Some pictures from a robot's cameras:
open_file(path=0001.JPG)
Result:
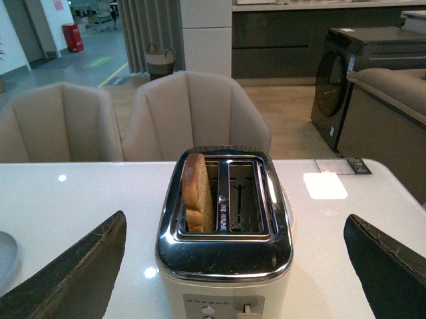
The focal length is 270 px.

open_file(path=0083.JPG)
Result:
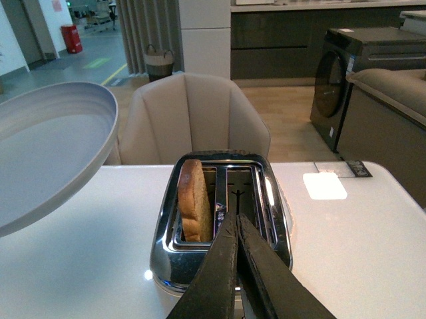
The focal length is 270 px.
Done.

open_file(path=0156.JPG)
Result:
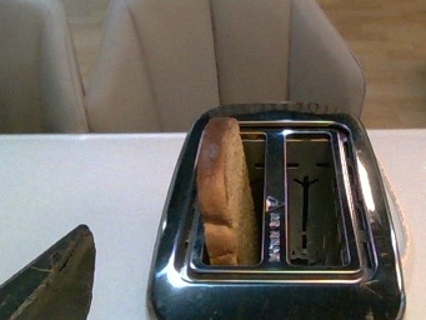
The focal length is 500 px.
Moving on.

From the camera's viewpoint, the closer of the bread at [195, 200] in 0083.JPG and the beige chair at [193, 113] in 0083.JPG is the bread.
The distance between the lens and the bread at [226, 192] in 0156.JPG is 315 mm.
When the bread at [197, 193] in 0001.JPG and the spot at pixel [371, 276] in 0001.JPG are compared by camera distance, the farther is the bread at [197, 193] in 0001.JPG.
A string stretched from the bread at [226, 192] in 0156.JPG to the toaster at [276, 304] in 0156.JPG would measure 76 mm.
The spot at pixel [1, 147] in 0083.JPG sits 304 mm from the camera.
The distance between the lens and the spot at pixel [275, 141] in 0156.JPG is 405 mm.
